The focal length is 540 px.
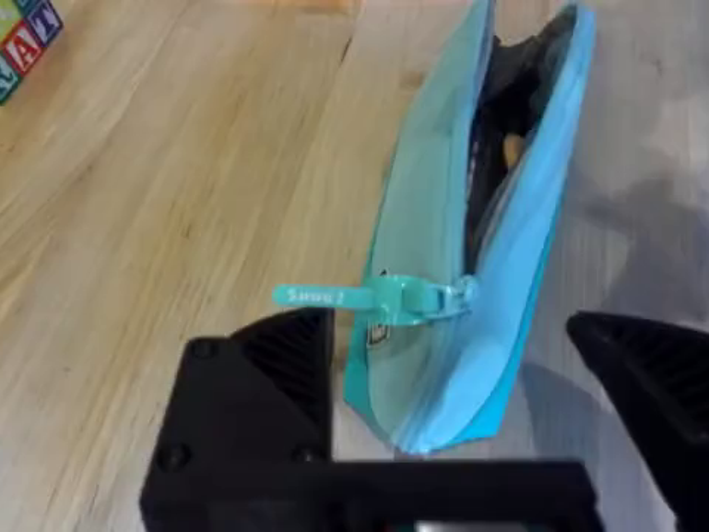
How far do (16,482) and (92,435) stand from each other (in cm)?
4.1

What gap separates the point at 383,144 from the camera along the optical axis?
342 mm

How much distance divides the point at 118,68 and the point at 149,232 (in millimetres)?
147

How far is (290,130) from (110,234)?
0.130m

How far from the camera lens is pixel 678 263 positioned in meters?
0.295

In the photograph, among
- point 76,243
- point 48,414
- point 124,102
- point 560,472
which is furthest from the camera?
point 124,102

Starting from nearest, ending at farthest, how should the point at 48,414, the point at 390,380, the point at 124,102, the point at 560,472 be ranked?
the point at 560,472
the point at 390,380
the point at 48,414
the point at 124,102

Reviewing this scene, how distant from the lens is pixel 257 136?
1.152 feet

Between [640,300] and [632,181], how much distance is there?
0.077 metres

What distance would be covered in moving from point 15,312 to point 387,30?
30.5 centimetres

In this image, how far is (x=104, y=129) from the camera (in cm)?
36.2

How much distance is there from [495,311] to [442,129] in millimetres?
80

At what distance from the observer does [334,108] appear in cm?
35.8

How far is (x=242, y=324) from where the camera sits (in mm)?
291

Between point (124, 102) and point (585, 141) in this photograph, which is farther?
point (124, 102)

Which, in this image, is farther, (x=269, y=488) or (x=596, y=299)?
(x=596, y=299)

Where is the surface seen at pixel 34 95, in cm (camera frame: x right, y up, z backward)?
(-22.9, 12.2, -38.0)

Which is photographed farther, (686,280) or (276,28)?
(276,28)

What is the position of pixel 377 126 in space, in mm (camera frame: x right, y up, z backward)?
(15, 90, -349)

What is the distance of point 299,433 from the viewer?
4.48 inches

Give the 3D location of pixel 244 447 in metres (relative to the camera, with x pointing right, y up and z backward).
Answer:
(-0.023, -0.037, -0.110)

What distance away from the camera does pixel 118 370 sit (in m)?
0.284

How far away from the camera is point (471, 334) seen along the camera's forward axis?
209mm
